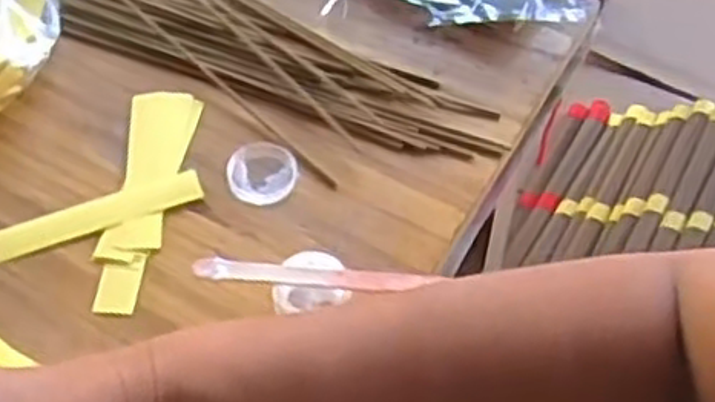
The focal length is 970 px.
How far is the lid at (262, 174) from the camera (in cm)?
53.4
